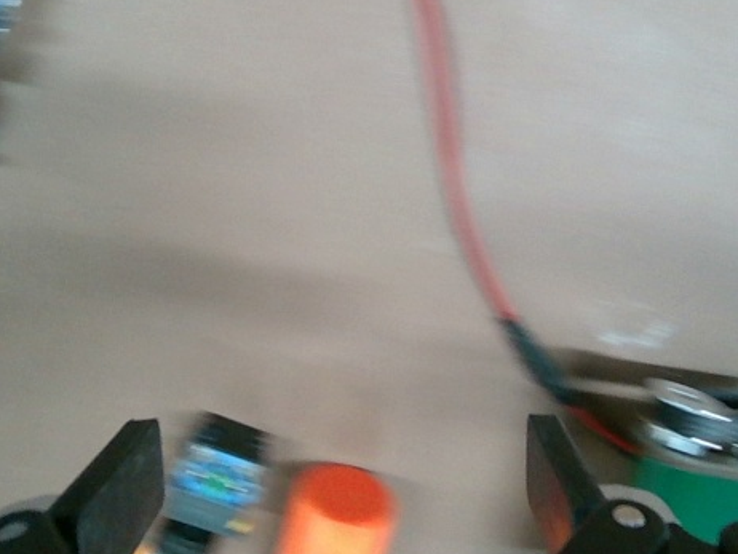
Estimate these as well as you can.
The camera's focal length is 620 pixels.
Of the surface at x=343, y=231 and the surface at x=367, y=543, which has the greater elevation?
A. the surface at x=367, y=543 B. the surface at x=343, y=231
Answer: A. the surface at x=367, y=543
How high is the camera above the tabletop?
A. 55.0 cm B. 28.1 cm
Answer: B. 28.1 cm
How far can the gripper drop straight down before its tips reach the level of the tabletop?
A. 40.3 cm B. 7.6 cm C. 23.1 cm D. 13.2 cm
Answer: D. 13.2 cm
